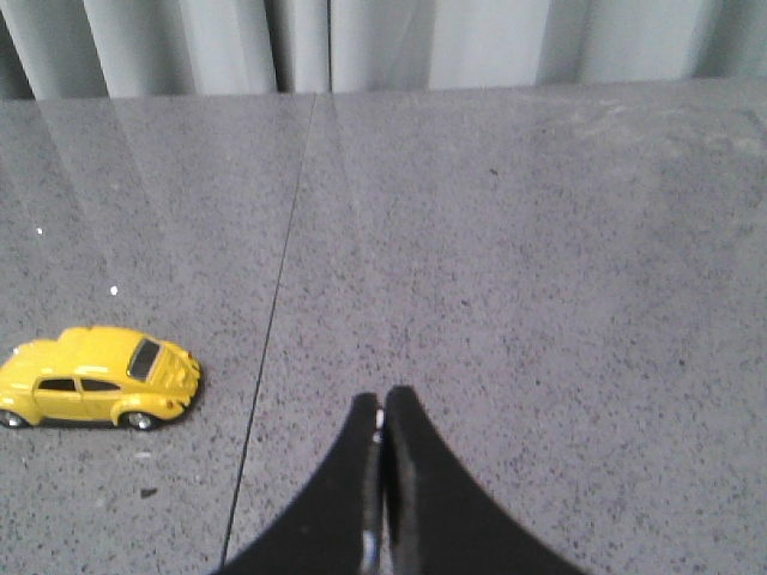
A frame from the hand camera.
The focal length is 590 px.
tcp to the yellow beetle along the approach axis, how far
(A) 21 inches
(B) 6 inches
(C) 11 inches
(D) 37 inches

B

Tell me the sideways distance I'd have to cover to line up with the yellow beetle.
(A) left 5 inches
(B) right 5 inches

A

